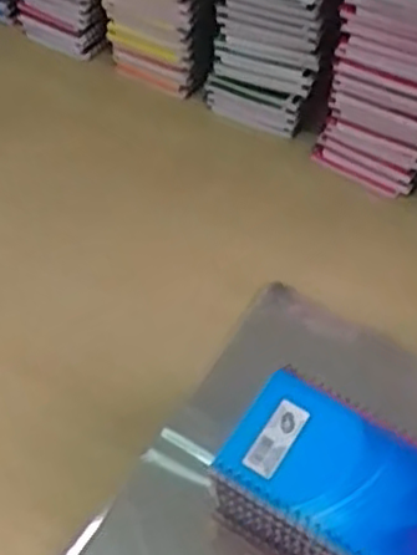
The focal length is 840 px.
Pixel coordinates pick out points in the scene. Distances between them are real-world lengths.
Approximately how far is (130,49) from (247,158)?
0.186 m

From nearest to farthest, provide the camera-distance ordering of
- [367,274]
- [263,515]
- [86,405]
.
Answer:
[263,515]
[86,405]
[367,274]

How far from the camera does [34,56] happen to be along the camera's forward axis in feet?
2.909

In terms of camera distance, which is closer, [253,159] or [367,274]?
[367,274]

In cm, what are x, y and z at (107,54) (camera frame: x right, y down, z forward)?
(-10.7, -23.7, 87.0)

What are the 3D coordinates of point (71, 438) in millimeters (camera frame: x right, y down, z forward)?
(-96, 112, 590)

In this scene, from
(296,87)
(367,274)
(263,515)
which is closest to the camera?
(263,515)

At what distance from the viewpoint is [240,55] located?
0.750 meters

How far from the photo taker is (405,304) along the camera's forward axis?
671mm

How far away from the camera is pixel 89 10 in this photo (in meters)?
0.834

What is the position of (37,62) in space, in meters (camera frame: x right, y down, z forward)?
(-0.184, -0.231, 0.879)

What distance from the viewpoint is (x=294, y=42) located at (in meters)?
0.717

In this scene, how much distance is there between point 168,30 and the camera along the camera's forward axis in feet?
2.581

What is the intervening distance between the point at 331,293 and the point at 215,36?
259mm

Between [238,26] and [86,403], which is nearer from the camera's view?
[86,403]

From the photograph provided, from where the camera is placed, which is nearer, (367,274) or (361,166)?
(367,274)

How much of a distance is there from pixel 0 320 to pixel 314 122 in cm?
33.8

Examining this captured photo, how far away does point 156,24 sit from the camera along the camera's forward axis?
0.786 meters

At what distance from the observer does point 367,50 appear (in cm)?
67.3

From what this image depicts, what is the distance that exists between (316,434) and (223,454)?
5.9cm

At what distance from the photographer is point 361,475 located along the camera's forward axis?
508mm

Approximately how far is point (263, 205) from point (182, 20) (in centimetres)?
20.3

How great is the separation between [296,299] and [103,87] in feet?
1.073
